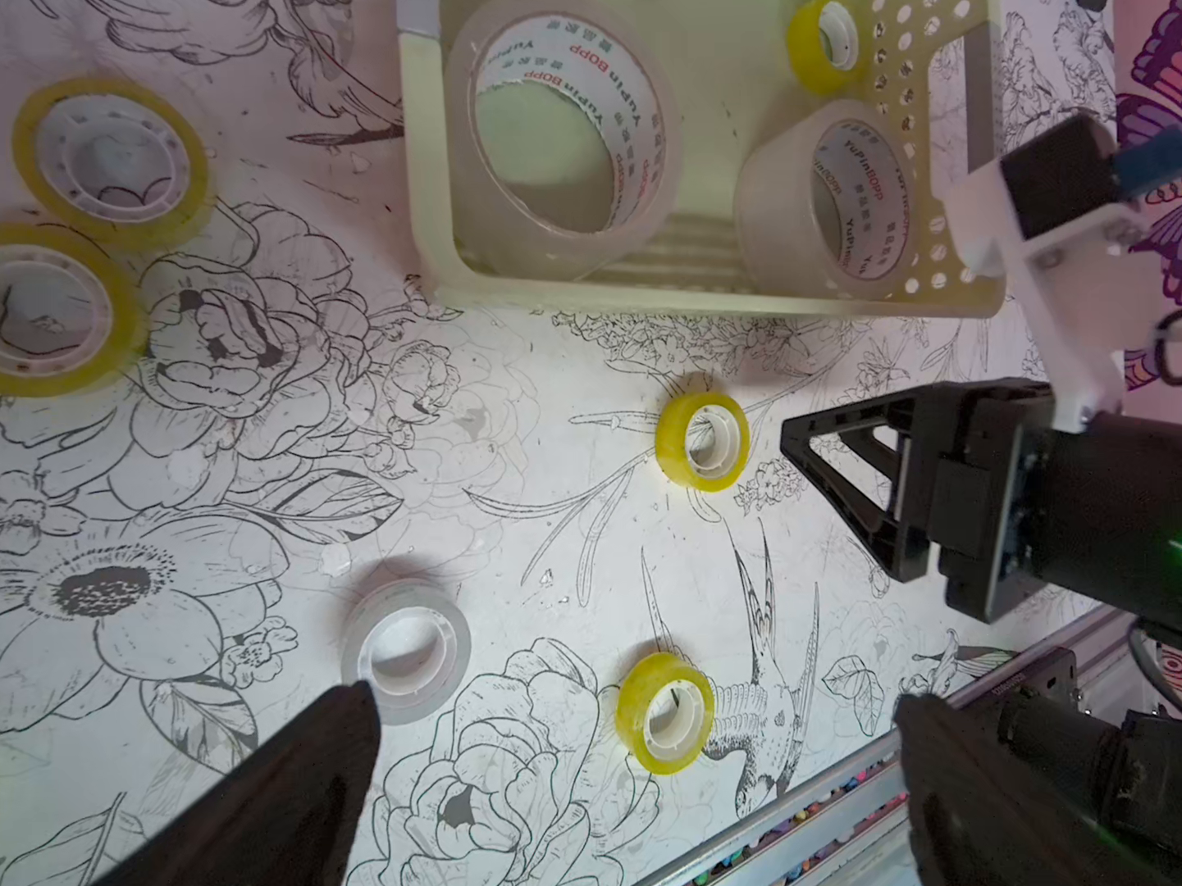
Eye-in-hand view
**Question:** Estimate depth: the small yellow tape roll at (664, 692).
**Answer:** 28.8 cm

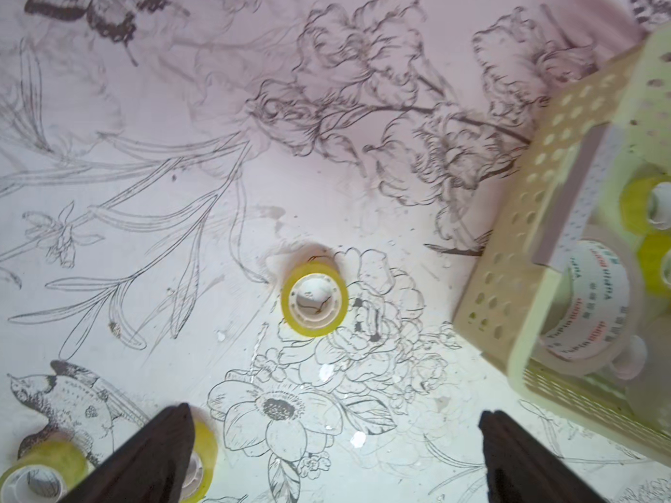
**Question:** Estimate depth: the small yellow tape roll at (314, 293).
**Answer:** 23.9 cm

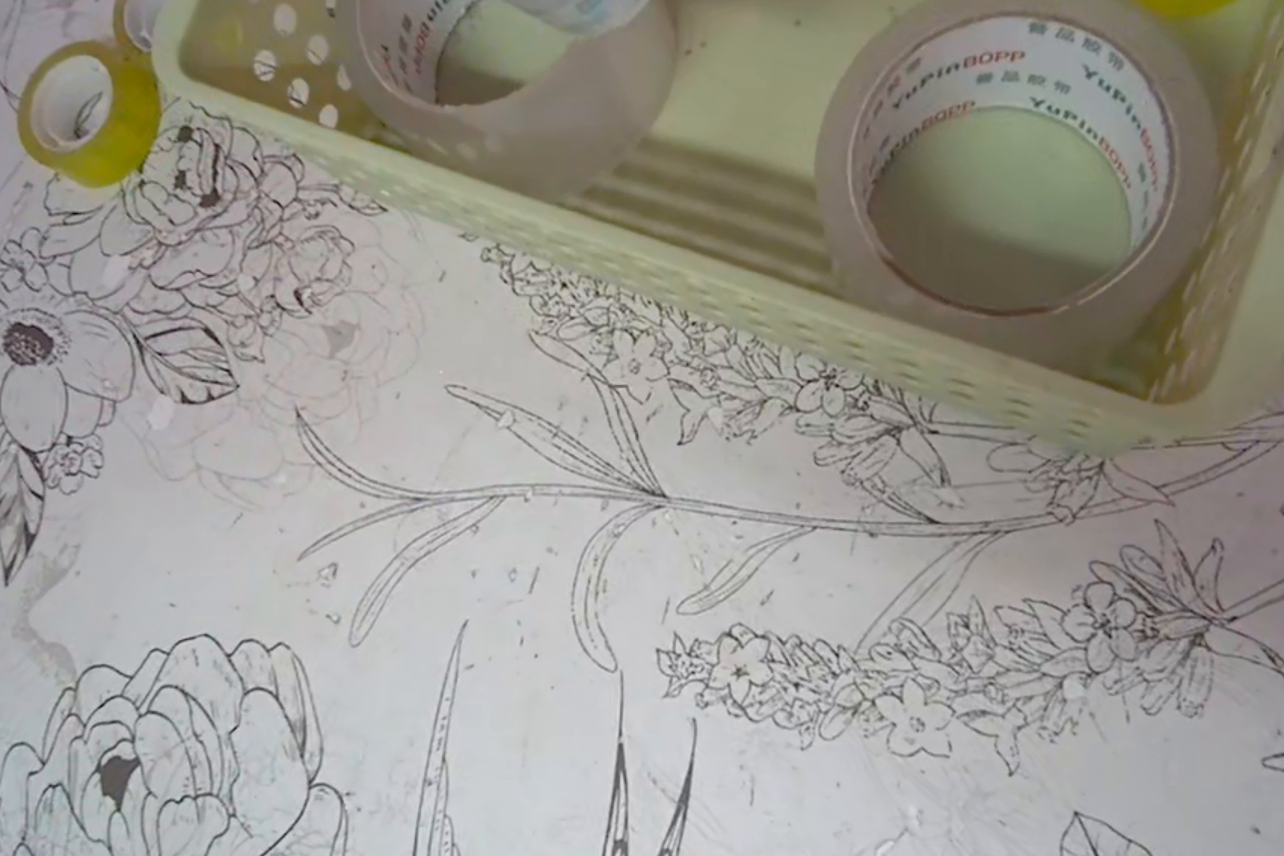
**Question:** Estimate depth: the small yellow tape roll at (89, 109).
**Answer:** 38.9 cm

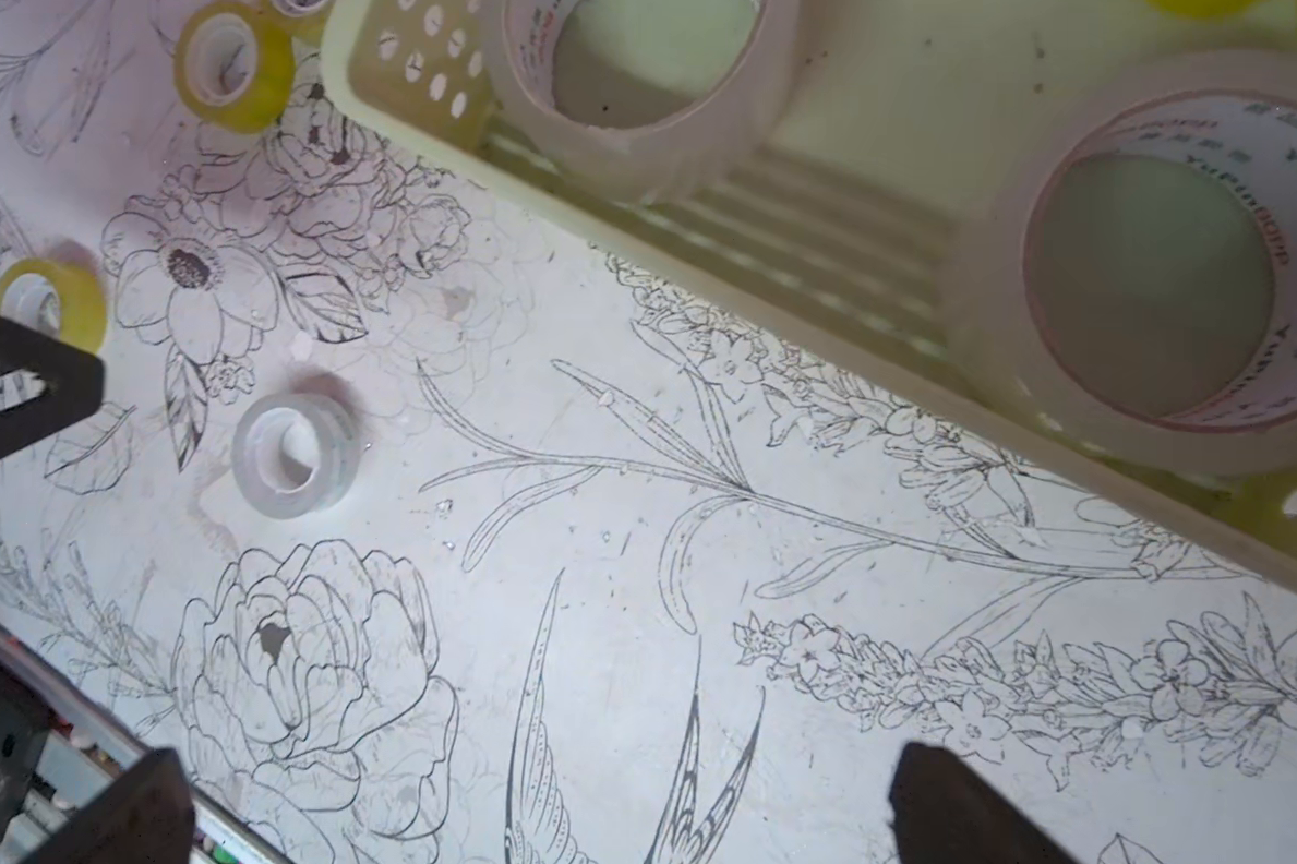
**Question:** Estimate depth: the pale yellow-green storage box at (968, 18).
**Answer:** 23.5 cm

